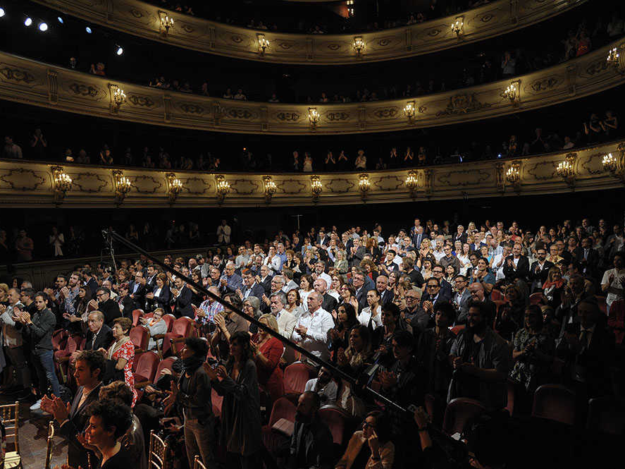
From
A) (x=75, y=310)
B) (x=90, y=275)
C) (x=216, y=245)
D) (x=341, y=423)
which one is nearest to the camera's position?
(x=341, y=423)

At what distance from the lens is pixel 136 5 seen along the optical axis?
43.6 ft

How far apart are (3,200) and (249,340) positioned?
11008 millimetres

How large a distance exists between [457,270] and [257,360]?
17.3 feet

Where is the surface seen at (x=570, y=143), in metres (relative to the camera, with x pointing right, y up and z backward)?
(8.02, 2.83, -12.22)

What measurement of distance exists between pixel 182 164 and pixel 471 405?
1396cm

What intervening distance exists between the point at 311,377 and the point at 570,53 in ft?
44.9

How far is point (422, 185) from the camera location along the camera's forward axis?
15.3 m

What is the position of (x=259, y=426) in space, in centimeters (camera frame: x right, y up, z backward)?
(-40, -143, -290)

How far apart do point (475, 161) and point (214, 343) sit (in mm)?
12510

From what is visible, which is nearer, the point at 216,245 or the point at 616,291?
the point at 616,291

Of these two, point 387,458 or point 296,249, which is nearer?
point 387,458

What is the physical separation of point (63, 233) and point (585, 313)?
1411 cm

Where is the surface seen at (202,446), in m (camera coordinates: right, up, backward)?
(-0.85, -1.64, -3.01)

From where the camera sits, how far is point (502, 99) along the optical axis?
13.9 meters

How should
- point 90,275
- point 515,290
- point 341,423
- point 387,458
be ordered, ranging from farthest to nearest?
point 90,275 > point 515,290 > point 341,423 > point 387,458

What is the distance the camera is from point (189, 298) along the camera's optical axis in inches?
276

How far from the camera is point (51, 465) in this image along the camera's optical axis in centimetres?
394

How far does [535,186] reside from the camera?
42.3ft

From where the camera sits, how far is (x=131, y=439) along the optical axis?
7.26ft

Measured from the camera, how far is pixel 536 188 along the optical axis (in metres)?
12.9

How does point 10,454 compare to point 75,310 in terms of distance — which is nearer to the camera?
point 10,454

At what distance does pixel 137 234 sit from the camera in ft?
45.5
